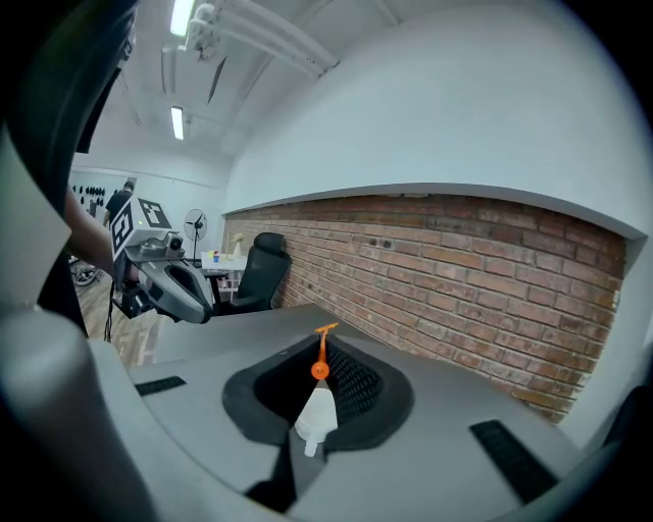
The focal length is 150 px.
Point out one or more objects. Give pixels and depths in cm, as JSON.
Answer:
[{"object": "pedestal fan", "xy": [196, 219], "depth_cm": 323.4}]

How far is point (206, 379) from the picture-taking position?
28.7cm

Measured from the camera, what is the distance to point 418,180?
0.451 metres

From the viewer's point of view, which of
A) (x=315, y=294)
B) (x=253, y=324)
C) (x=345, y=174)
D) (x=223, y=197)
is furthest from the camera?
(x=223, y=197)

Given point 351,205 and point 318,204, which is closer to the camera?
point 351,205

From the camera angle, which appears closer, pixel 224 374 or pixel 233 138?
pixel 224 374

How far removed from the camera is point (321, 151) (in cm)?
80.6

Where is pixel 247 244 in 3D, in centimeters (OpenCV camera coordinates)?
(-113.0, -21.9, 206.0)

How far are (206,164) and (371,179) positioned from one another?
471.9cm

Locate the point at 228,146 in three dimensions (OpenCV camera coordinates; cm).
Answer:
(-247.6, -285.4, 297.5)

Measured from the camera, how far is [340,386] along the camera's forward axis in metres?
0.082

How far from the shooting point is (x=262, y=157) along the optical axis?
5.040 feet

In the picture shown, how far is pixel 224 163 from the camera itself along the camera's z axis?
3374 millimetres

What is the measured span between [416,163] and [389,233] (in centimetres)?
31.1

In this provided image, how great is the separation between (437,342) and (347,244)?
2.029 feet

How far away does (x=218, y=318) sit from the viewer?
1.899 feet

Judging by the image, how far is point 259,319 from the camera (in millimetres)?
665

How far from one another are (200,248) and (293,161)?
3916 millimetres
